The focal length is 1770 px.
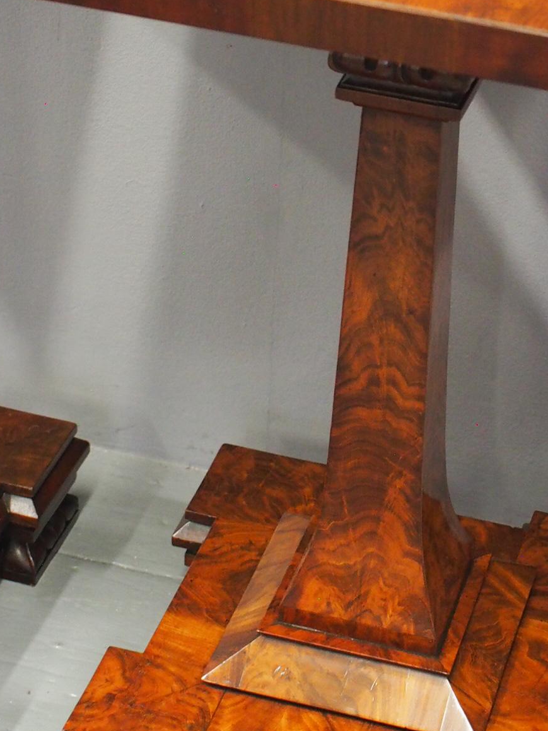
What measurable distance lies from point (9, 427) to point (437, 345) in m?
0.65

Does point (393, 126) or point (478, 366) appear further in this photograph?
point (478, 366)

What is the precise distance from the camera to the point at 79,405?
7.76 ft

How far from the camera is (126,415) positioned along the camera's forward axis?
2.35 m

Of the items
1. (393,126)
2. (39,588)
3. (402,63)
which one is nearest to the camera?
(402,63)

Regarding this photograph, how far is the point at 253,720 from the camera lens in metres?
1.80

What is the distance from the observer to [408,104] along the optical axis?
5.13 ft

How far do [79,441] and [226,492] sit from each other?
20 cm

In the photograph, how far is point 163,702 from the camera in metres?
1.82

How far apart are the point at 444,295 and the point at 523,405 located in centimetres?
46

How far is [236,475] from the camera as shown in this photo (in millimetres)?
2158

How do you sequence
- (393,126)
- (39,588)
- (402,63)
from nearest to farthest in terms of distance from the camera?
(402,63)
(393,126)
(39,588)

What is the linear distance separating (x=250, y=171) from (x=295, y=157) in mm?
63

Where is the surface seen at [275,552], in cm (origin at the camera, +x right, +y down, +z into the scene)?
(0, 21, 197)

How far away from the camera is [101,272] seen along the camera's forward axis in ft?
7.34

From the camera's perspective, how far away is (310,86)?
2008 mm

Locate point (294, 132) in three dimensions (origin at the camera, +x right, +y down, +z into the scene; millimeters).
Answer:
(23, -270, 2047)

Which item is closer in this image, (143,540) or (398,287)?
(398,287)

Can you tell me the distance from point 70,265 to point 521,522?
66 centimetres

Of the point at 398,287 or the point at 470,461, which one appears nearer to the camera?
the point at 398,287

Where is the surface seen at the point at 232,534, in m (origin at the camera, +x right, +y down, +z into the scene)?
(-0.05, 0.20, 2.07)

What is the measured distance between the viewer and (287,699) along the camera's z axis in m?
1.81

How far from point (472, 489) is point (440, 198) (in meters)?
0.70
